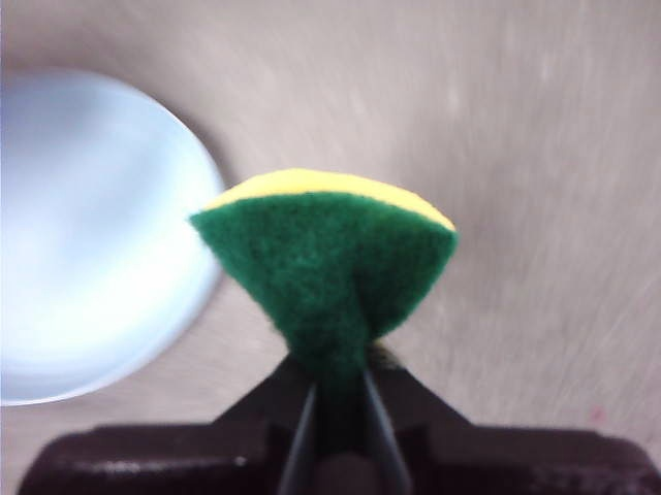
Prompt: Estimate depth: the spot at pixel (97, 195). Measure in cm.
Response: About 29.9 cm.

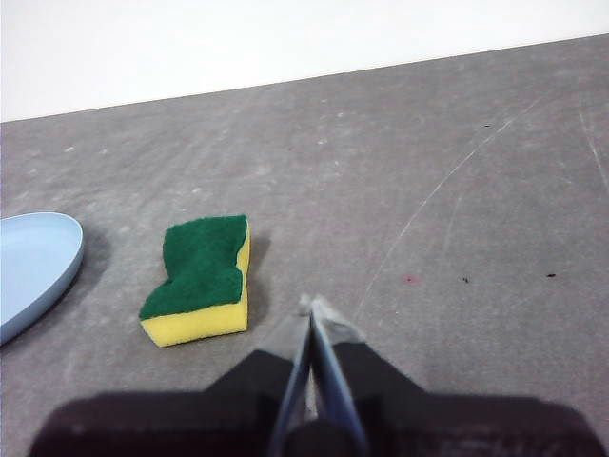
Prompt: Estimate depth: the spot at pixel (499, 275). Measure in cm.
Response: About 28.9 cm.

